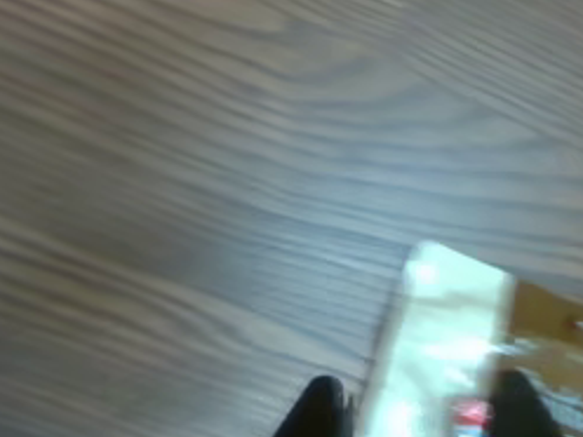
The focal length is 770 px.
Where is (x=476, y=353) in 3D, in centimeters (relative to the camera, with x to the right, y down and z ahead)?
(7.9, 5.7, 32.3)

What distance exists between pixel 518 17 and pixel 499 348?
15.3 centimetres

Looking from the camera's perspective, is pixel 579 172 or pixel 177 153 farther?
pixel 579 172

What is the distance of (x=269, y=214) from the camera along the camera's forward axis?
0.331m

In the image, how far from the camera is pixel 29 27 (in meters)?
0.320

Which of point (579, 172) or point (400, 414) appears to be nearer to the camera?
point (400, 414)

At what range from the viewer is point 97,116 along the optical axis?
32.3 centimetres

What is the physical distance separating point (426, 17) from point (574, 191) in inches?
4.25

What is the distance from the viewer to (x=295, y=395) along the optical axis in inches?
13.04

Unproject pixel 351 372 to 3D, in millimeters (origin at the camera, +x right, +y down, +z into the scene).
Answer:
(27, 65, 334)

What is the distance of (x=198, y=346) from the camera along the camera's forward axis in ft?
1.073

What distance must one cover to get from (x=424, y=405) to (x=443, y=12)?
0.571ft

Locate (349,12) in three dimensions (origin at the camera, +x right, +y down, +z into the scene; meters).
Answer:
(0.026, -0.092, 0.336)

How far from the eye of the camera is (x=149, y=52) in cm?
32.5

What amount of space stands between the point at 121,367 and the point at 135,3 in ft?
0.488

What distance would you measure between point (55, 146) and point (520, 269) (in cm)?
20.7

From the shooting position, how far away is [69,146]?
321 millimetres

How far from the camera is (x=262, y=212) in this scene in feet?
1.084

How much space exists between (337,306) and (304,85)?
0.097 metres

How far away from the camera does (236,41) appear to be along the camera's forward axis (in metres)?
0.330
